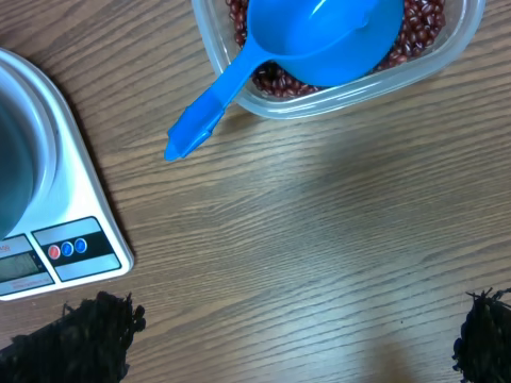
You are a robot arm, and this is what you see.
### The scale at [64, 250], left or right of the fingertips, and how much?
left 0.216 metres

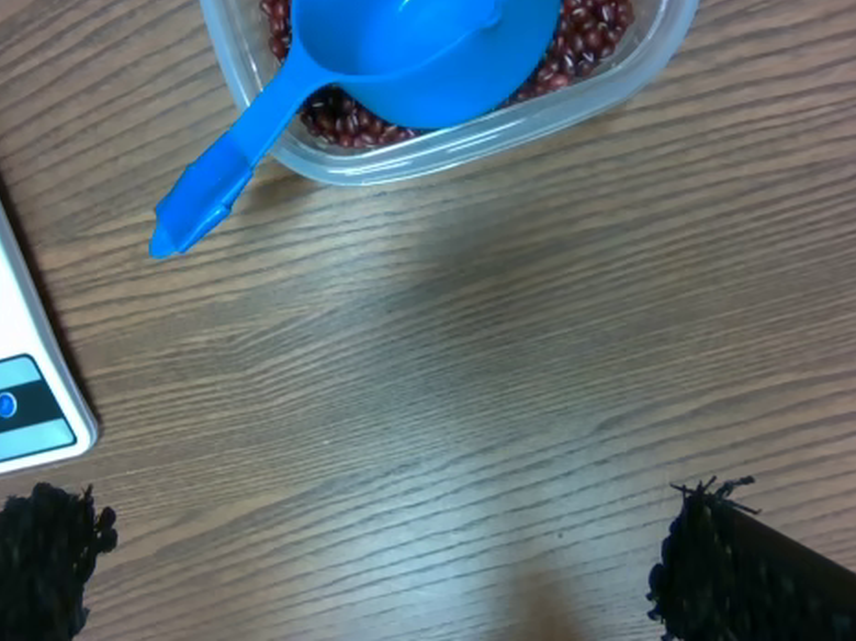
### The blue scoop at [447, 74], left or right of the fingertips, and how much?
right 0.018 metres

